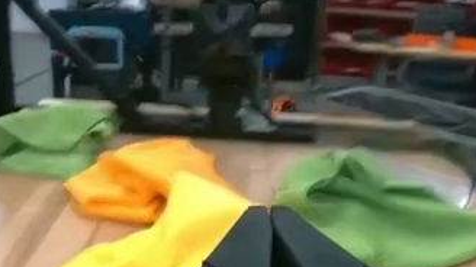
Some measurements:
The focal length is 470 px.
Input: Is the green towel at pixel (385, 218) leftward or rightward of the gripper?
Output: right
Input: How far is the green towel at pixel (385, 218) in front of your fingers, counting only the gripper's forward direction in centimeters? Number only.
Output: 33.8
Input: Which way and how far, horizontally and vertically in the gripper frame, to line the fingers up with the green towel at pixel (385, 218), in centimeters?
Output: 15.4 right / 19.2 down
